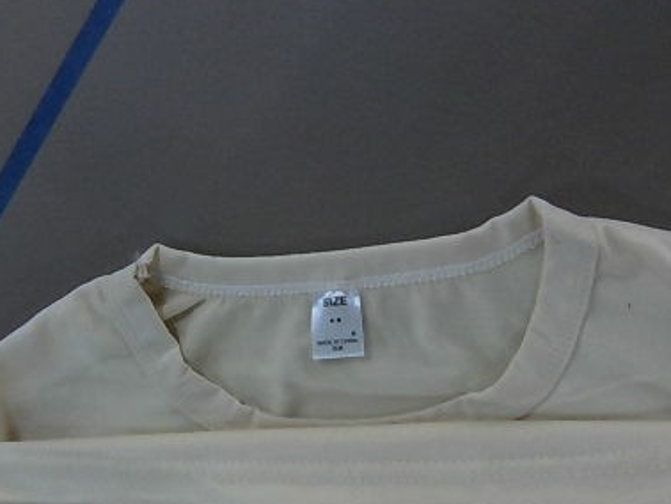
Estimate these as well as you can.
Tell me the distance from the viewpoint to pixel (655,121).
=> The camera is 287 millimetres from pixel (655,121).
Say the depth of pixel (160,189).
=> Estimated at 335 millimetres.
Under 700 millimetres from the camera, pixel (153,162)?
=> yes
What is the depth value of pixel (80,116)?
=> Around 342 millimetres.
